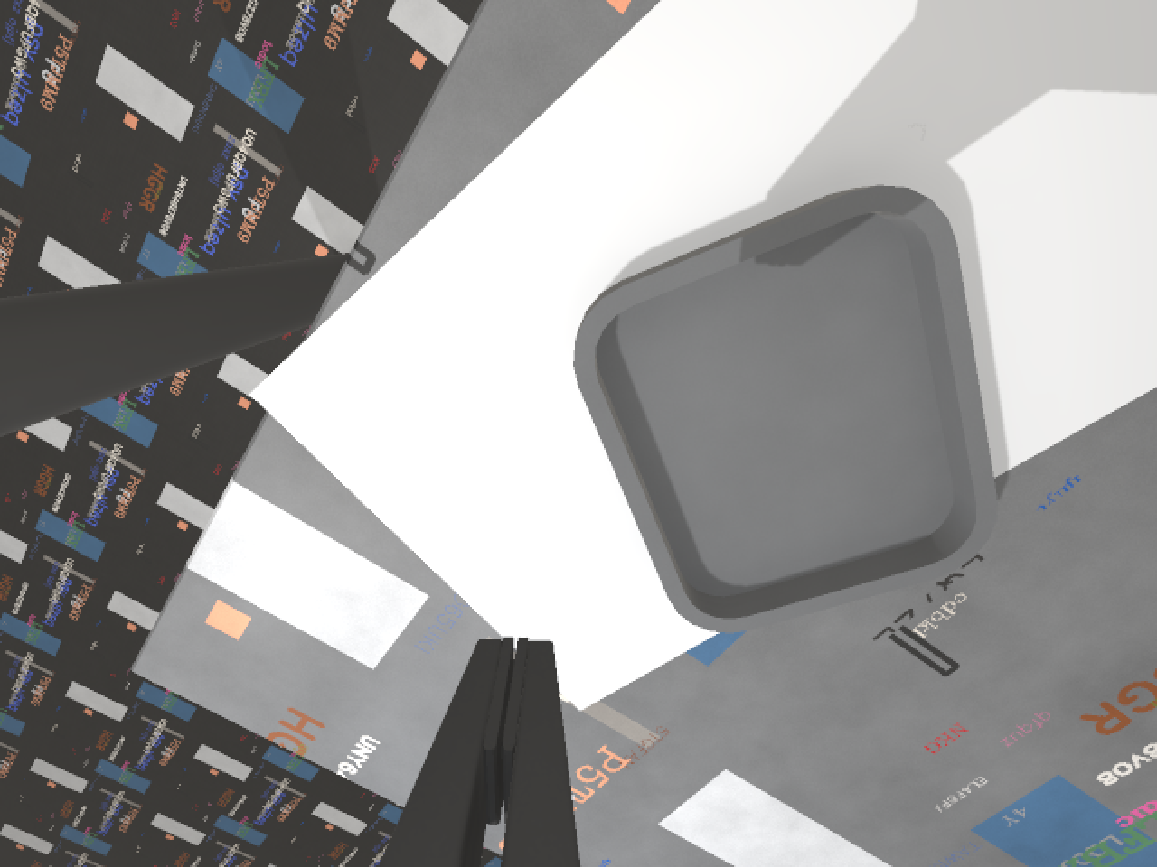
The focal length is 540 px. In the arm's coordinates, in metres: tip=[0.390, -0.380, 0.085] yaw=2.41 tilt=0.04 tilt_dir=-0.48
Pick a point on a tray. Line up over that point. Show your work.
Tray: at (796, 410)
Where the gripper would land: (563, 433)
Offset right in the picture ≈ 0.089 m
Offset up in the picture ≈ 0.014 m
Picture right, in the arm's axes = (cos(yaw), sin(yaw)) = (cos(2.41), sin(2.41)) = (-0.744, 0.668)
Picture up, in the arm's axes = (-sin(yaw), cos(yaw)) = (-0.668, -0.744)
Move = offset right × picture right + offset up × picture up = 0.089 × (-0.744, 0.668) + 0.014 × (-0.668, -0.744) = (-0.076, 0.049) m
New position = tip + move = (0.390, -0.380) + (-0.076, 0.049) = (0.314, -0.331) m
Length of the move = √((-0.076)² + 0.049²) = 0.090 m
Lined up before the move (within 0.02 m)? 0.090 ≥ 0.02, so no
